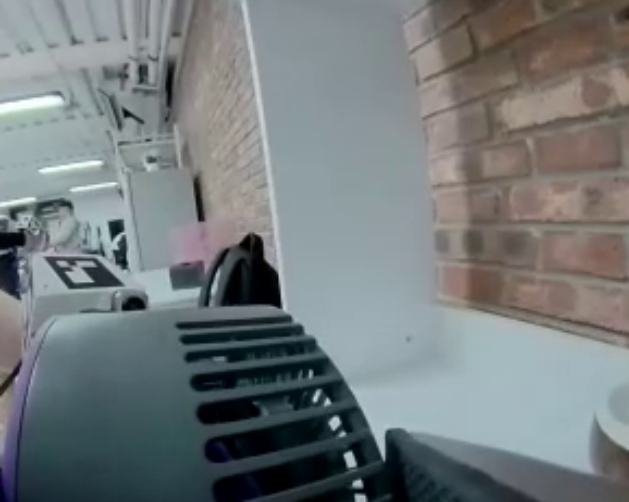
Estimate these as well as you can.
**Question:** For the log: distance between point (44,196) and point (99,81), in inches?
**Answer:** about 65.9 inches

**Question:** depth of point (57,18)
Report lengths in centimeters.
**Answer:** about 190.6 centimeters

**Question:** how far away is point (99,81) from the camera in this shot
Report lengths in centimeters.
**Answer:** about 293.8 centimeters

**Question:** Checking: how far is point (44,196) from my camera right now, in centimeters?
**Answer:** about 328.1 centimeters

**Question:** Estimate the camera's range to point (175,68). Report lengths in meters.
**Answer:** about 2.920 meters

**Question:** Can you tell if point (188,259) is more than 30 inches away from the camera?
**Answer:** yes

